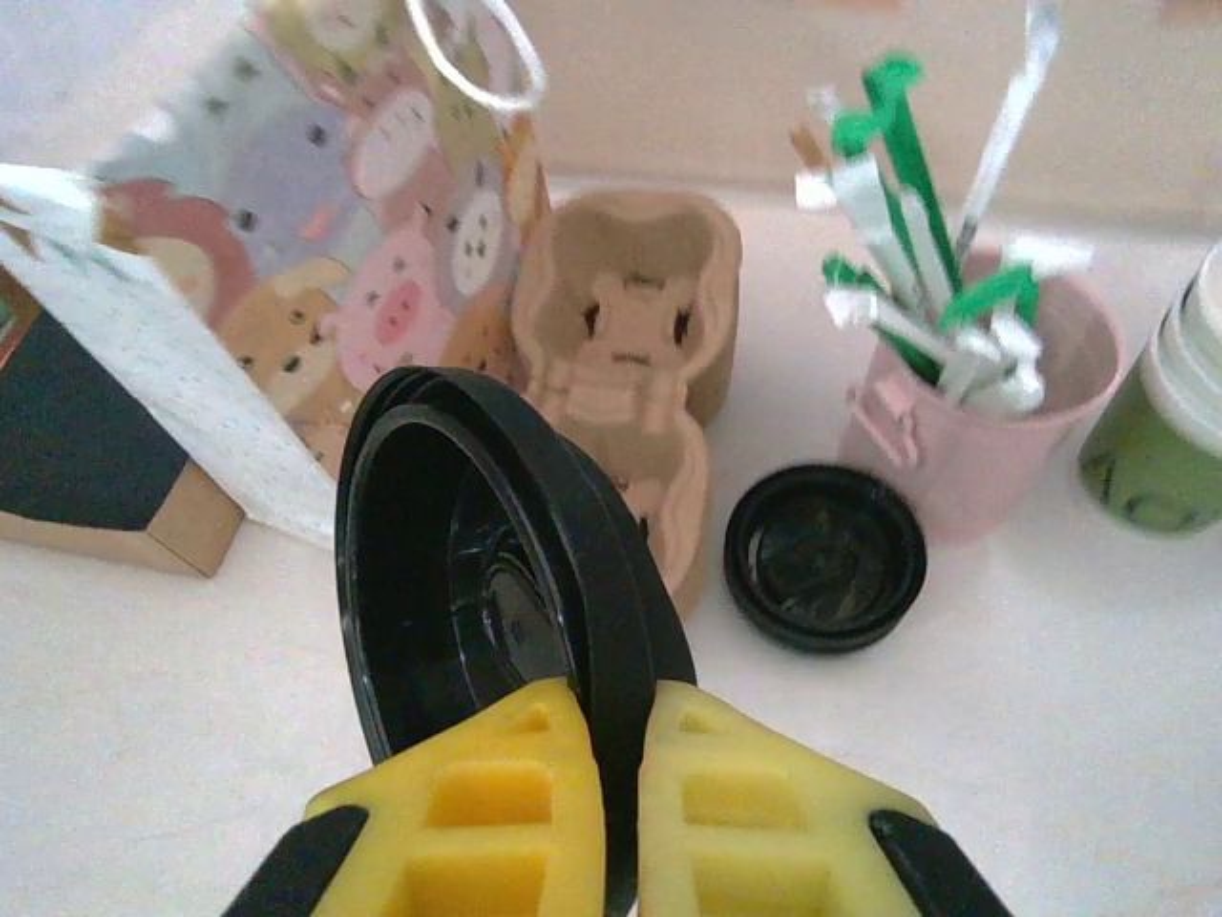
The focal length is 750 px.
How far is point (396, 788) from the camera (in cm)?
6.7
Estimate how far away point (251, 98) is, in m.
0.199
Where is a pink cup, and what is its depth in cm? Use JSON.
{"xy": [961, 467], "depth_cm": 32.3}
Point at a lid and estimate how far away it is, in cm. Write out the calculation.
Position in the image: (825, 545)
Opposite edges: (733, 512), (911, 601)
Span in the image = sqrt((911 - 733)^2 + (601 - 512)^2) = 199 px
True span ≈ 8.7 cm
Distance = focal length * true span / span in the image = 750 * 8.7 / 199 = 32.8 cm
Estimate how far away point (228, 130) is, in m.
0.196
